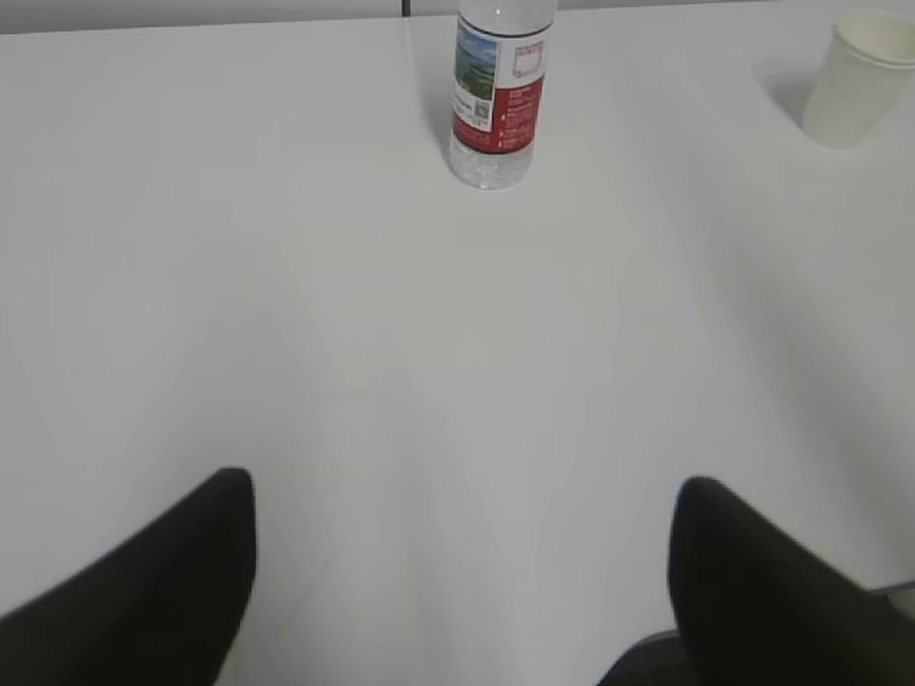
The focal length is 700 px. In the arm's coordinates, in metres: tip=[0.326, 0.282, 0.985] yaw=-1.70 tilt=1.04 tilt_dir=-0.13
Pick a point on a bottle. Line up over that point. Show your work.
Bottle: at (499, 102)
Going straight down, the gripper lands: below the image
Error right in the image: about 0.023 m
Error up in the image: about 0.351 m
Image right, in the arm's axes = (cos(yaw), sin(yaw)) = (cos(-1.70), sin(-1.70)) = (-0.129, -0.992)
Image up, in the arm's axes = (-sin(yaw), cos(yaw)) = (0.992, -0.129)
Move = error right * image right + error up * image up = 0.023 * (-0.129, -0.992) + 0.351 * (0.992, -0.129) = (0.345, -0.068) m
New position = tip + move = (0.326, 0.282) + (0.345, -0.068) = (0.671, 0.214) m
Distance to move = sqrt(0.345^2 + (-0.068)^2) = 0.352 m
Lined up to begin with (within 0.02 m)? 0.352 >= 0.02, so no
